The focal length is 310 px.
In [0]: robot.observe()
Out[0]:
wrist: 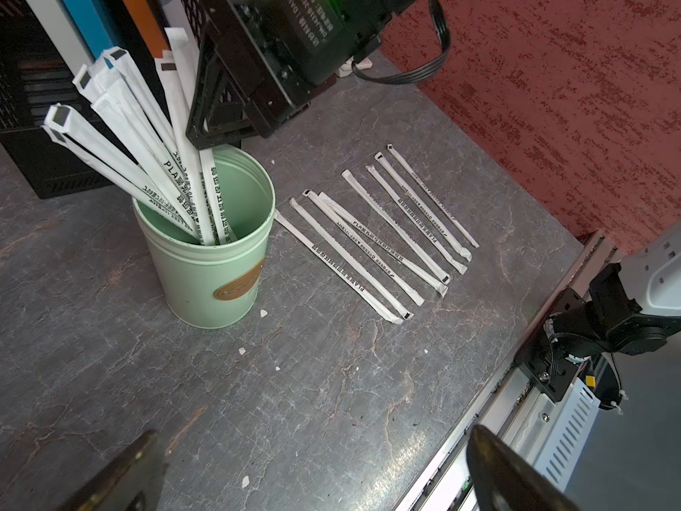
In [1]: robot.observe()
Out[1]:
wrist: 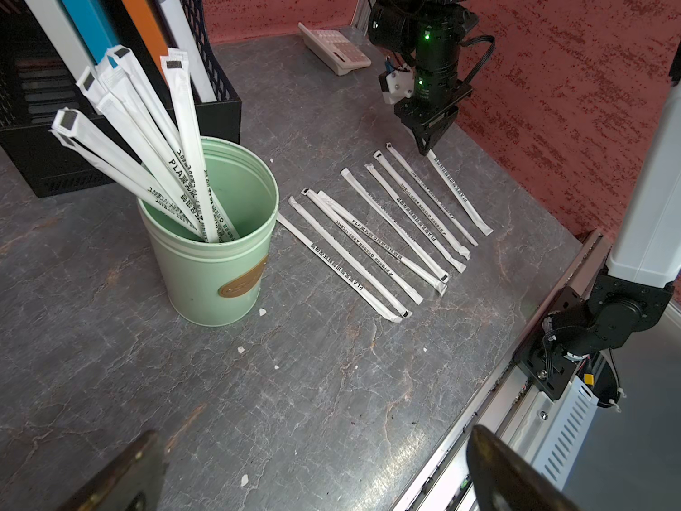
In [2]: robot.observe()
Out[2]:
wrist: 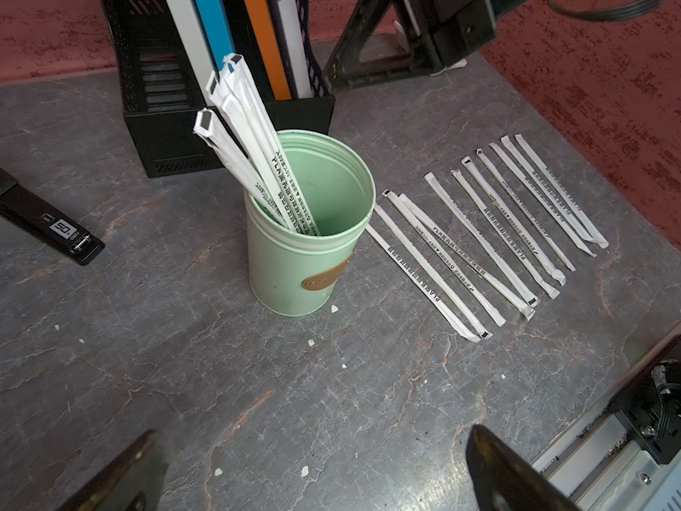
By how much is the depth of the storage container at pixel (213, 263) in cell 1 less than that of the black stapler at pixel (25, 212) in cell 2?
7.5 cm
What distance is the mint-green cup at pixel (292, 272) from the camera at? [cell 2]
26.2 cm
